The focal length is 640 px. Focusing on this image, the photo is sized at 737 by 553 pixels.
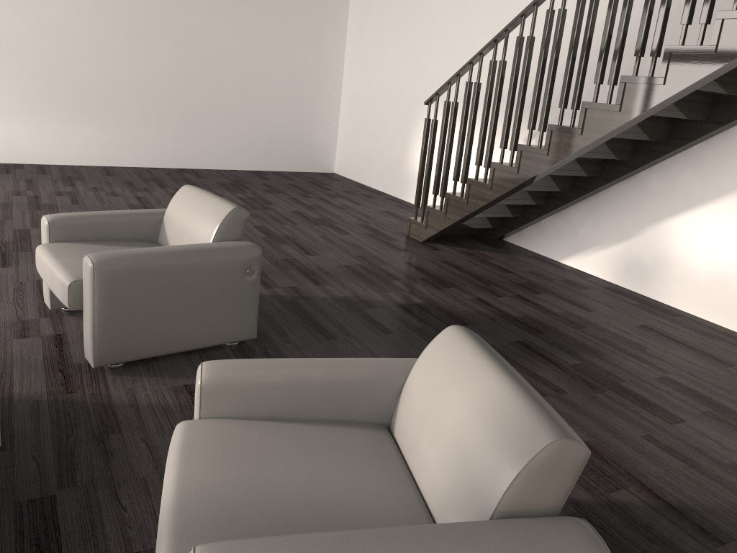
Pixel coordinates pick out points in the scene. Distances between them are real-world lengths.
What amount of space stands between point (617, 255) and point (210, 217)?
3.46 metres

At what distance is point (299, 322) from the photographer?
147 inches

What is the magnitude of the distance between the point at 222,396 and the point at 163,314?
1.27 m

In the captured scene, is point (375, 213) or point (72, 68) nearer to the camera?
point (375, 213)

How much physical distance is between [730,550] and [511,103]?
3457 mm

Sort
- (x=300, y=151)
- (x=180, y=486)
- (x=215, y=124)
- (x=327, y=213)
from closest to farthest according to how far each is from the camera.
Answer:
(x=180, y=486) < (x=327, y=213) < (x=215, y=124) < (x=300, y=151)

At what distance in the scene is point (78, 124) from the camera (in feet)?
26.2

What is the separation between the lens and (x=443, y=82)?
7.26m

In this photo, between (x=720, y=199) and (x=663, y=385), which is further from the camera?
(x=720, y=199)

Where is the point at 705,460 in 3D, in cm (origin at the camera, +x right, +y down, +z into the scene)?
(142, 88, 269)

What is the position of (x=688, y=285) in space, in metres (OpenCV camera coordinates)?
(2.35, 0.25, 4.68)

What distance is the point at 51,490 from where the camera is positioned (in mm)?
2079

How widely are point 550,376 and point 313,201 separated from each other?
449cm

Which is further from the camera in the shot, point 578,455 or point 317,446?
point 317,446

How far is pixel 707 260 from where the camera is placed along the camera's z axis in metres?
4.54

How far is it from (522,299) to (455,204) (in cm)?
122

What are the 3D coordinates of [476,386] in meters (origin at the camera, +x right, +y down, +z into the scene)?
(0.27, 0.34, 1.61)

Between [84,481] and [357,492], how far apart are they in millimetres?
1094

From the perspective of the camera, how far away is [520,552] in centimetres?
124

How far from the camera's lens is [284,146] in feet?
30.6

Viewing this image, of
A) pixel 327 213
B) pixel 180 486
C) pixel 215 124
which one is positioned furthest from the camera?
pixel 215 124

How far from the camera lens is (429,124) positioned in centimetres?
586

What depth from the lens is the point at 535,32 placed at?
5.97 metres
